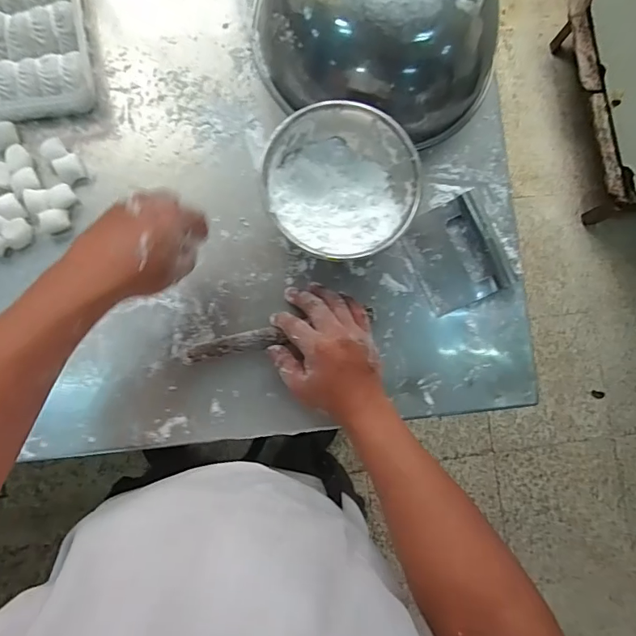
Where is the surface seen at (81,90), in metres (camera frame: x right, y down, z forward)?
(-0.263, -0.253, 0.514)

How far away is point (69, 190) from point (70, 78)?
0.12 metres

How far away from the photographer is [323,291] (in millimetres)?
534

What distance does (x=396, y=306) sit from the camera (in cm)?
56.3

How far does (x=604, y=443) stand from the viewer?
58.86 inches

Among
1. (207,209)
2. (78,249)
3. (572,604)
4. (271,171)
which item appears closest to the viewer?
(78,249)

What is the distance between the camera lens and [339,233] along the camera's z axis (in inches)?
20.93

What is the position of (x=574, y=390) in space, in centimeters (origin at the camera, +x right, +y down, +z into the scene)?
(83.3, 23.6, 150.7)

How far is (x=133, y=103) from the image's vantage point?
21.92 inches

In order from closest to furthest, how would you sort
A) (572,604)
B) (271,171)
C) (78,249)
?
(78,249) < (271,171) < (572,604)

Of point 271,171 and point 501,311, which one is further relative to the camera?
point 501,311

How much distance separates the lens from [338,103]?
495 mm

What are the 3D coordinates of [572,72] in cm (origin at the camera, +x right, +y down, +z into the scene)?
(85.8, -82.8, 156.1)

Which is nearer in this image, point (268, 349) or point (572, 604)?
point (268, 349)

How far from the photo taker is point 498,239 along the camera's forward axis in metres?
0.57

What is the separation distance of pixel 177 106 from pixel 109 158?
0.10 meters

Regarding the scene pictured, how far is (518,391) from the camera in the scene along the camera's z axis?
0.56 metres

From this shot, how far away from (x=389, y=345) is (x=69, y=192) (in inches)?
16.27

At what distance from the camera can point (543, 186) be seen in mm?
1594

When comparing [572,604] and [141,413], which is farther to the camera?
[572,604]

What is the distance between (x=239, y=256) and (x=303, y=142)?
150mm

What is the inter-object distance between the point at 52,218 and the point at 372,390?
0.41m

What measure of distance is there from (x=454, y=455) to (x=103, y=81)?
4.378 feet
